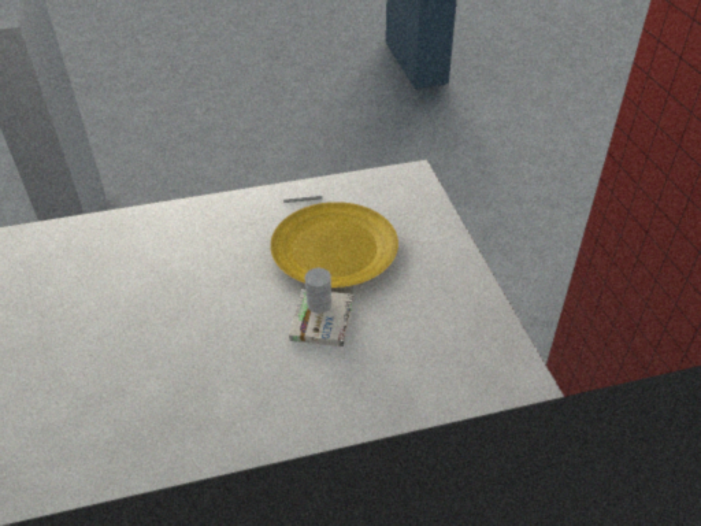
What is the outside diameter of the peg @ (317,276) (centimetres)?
3.0
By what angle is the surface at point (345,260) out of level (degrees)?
0
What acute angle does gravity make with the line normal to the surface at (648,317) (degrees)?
90
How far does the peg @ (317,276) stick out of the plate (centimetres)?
4.6
